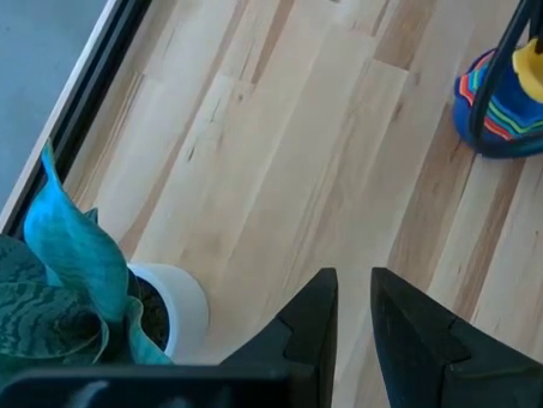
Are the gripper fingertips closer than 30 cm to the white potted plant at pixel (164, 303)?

yes

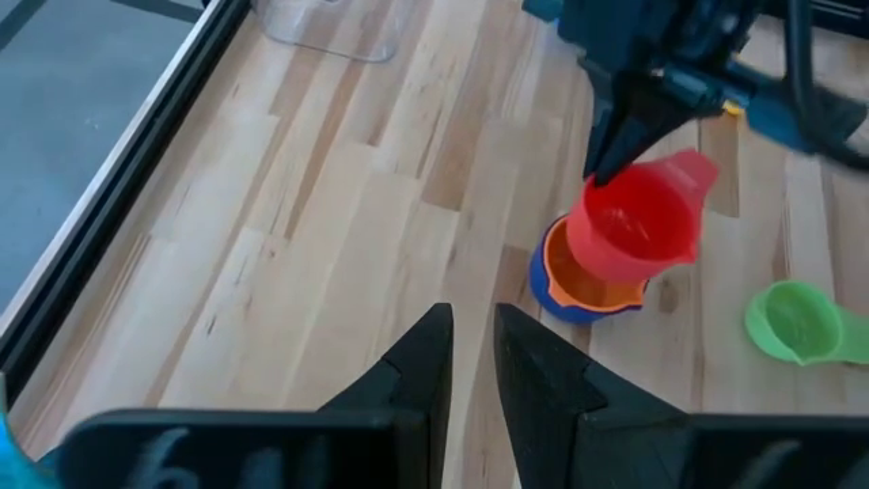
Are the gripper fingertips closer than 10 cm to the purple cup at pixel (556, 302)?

no

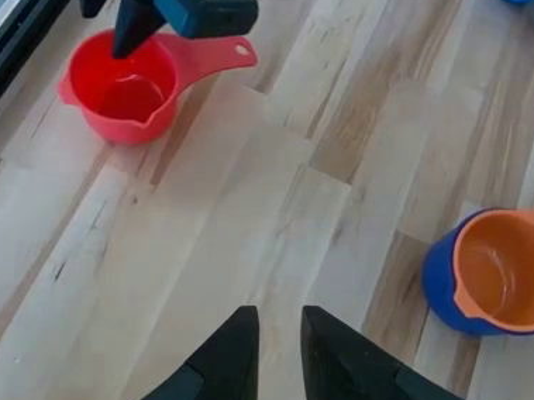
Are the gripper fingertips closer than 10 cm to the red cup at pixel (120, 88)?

no

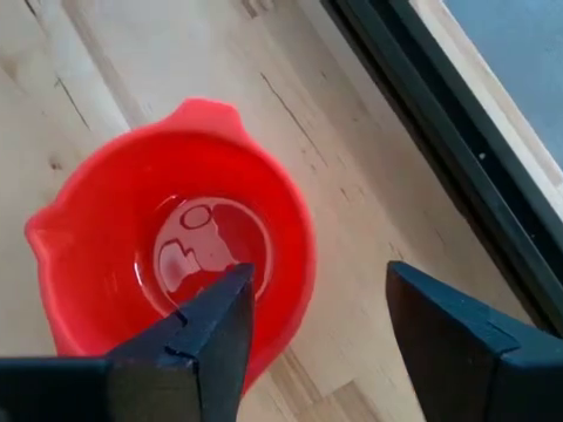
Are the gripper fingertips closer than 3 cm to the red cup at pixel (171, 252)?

no

